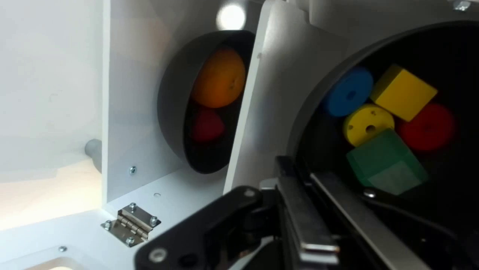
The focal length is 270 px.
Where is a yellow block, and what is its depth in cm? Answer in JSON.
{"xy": [401, 93], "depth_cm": 17.8}
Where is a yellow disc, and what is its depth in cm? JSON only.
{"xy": [369, 120], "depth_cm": 19.1}
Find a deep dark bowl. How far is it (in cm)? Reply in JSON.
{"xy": [205, 155], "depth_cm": 33.6}
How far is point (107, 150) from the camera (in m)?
0.27
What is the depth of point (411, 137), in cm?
19.7
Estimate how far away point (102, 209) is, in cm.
29.5
